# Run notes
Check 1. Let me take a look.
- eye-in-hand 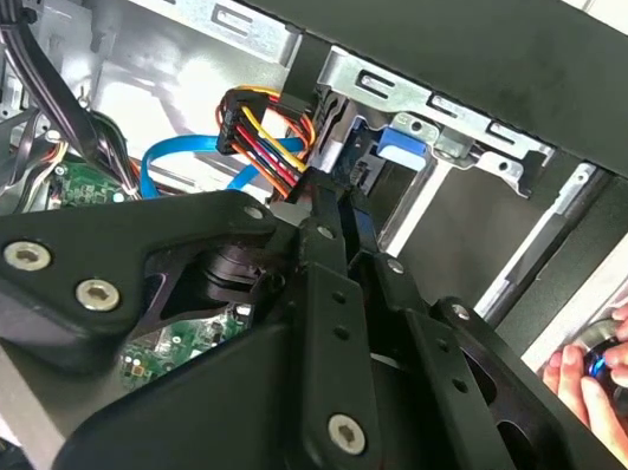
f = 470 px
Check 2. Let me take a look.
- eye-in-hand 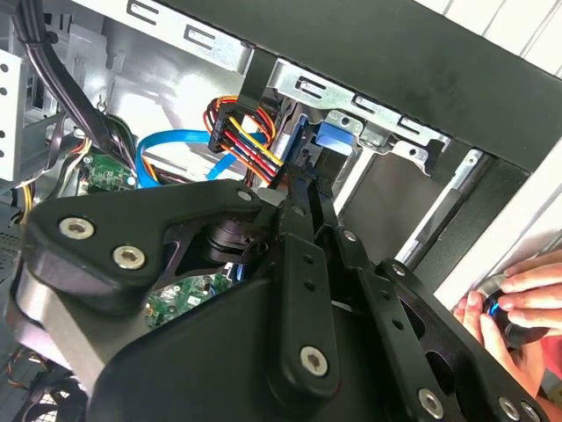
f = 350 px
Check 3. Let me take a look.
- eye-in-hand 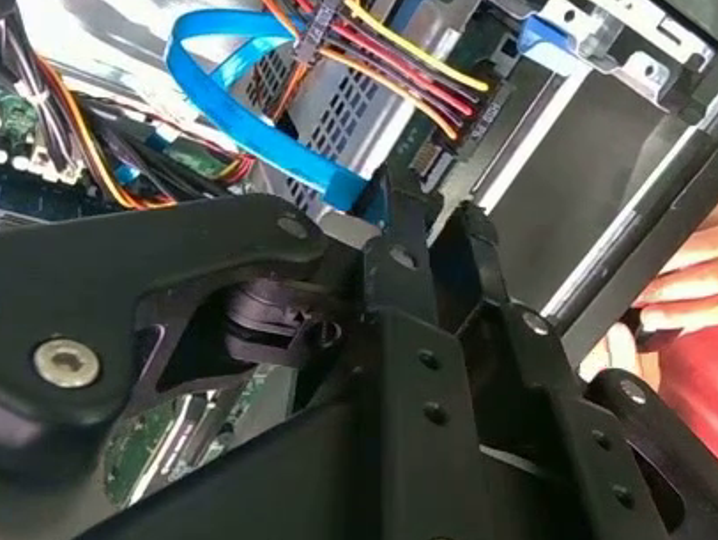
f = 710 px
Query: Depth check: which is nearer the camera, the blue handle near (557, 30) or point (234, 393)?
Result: The blue handle near (557, 30)
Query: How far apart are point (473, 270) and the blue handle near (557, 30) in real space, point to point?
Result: About 86 mm
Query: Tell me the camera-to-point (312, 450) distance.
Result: About 78 mm
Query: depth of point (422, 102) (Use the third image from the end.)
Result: About 149 mm
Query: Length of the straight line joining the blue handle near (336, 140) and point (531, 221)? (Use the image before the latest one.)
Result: About 321 mm
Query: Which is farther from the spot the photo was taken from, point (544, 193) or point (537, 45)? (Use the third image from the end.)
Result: Point (544, 193)
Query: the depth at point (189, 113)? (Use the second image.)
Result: About 315 mm
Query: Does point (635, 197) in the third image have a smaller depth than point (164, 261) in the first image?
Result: No
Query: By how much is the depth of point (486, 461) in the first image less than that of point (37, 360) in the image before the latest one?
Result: 298 mm
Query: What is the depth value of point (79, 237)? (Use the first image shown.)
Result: About 76 mm
